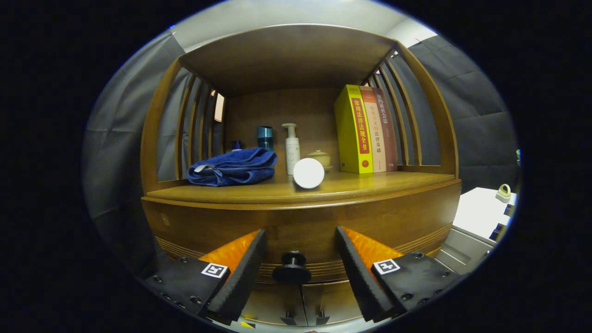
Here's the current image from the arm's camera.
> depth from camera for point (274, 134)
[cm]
60.5
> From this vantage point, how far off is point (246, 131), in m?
0.607
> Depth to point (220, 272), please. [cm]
5.9
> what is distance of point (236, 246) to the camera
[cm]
10.5
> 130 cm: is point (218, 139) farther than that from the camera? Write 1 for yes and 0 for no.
0
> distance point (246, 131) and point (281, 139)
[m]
0.164
